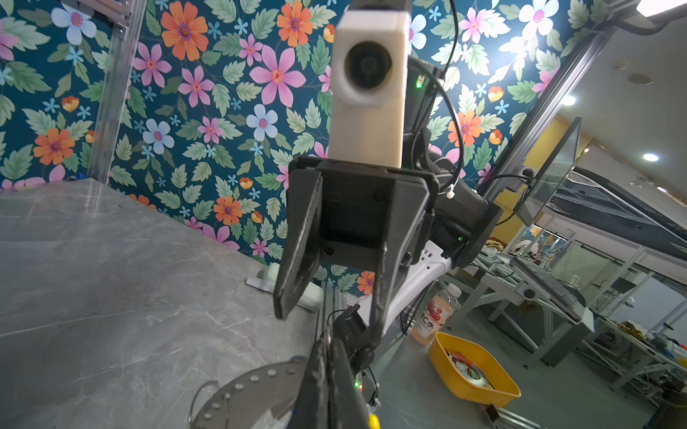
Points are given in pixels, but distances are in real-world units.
Input: What's the length of the vector from the spot at (194, 16) to the spot at (417, 125)?
Output: 674 mm
Input: I want to know how far the spot at (59, 381) is from the camera.
Output: 300 mm
Input: i need the depth for the spot at (105, 136)
Output: 662 mm
